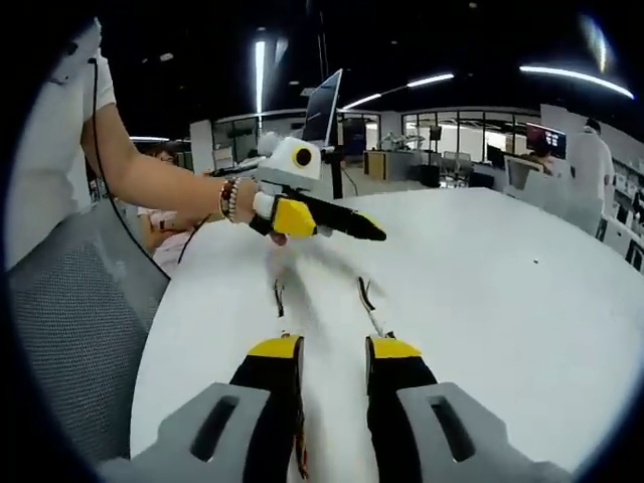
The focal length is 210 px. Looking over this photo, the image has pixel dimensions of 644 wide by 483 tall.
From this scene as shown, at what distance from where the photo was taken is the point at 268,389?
62mm

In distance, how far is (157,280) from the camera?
0.252 meters

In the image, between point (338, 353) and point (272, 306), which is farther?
point (272, 306)

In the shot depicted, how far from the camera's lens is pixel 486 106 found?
3312 millimetres

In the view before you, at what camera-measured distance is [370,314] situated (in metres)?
0.205

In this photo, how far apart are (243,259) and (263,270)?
5.8cm

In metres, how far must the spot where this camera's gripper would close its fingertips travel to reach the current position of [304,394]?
0.067

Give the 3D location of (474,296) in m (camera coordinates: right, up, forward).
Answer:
(0.177, -0.063, 0.212)

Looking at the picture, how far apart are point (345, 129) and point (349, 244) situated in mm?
5872

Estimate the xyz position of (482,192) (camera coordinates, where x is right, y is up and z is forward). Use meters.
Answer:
(0.659, 0.226, 0.729)

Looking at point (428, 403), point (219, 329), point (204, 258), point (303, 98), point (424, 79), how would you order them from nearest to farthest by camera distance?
point (428, 403)
point (219, 329)
point (204, 258)
point (424, 79)
point (303, 98)

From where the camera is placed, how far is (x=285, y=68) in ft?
10.390

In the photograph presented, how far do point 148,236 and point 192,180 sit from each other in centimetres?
85.4

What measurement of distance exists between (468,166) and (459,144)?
0.888m

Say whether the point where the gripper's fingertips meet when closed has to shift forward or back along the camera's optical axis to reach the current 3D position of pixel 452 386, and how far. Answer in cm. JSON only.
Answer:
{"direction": "back", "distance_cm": 7.5}

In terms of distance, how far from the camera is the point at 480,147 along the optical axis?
153.92 inches

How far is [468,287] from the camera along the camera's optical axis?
8.97 inches

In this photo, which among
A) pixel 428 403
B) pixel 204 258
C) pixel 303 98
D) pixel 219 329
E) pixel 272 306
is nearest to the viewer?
pixel 428 403

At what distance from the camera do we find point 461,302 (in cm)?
20.7

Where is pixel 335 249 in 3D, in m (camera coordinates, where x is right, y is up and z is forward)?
(0.009, -0.007, 0.343)

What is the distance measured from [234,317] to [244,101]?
19.769ft

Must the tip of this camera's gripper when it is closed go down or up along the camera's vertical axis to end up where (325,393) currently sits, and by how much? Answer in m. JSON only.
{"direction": "down", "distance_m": 0.058}

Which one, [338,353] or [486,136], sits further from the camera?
[486,136]

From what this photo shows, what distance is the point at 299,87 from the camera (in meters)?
4.110

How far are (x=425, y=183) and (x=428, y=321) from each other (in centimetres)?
481.0

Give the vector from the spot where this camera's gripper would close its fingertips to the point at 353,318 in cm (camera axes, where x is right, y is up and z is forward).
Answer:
(1.3, -1.9, 7.8)

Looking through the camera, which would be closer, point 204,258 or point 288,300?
point 288,300
